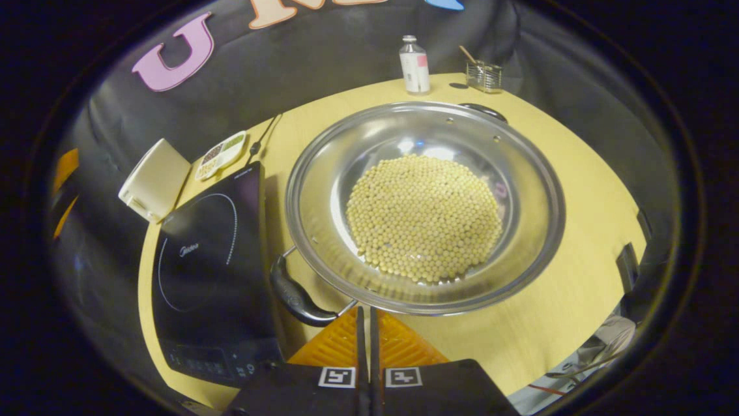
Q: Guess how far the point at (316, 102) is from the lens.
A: The camera sees the point at (316, 102) at a depth of 513 mm.
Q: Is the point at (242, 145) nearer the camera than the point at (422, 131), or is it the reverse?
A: Of the point at (422, 131) and the point at (242, 145), the one nearer the lens is the point at (422, 131).
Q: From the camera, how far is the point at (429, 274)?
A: Looking through the camera, the point at (429, 274) is about 184 mm away.
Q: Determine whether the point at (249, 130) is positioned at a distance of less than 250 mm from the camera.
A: no
